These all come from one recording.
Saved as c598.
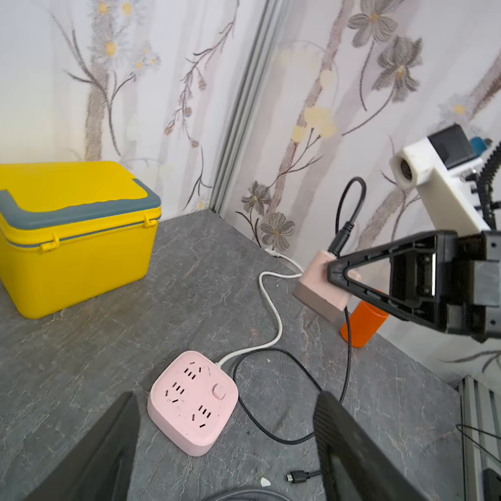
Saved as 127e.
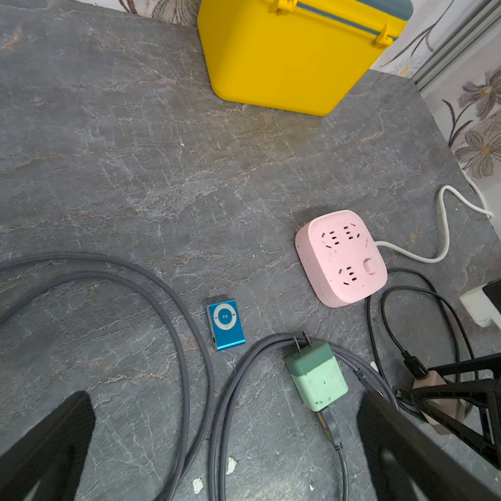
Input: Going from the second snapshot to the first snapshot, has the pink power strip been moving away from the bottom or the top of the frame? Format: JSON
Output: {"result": "the top"}
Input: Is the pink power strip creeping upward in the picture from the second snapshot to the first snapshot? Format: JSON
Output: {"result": "no"}
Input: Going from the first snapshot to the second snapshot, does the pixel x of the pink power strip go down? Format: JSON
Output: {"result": "no"}
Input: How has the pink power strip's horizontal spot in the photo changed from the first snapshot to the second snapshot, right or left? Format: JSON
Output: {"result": "right"}
